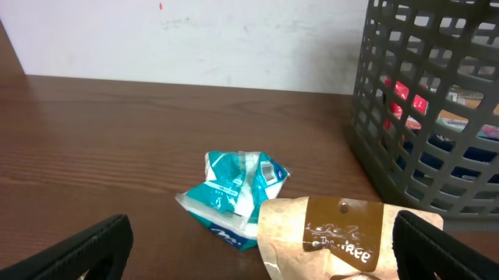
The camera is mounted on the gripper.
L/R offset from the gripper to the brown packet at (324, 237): right 6.7 cm
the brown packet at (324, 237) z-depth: 22.7 cm
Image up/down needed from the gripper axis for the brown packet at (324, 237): down
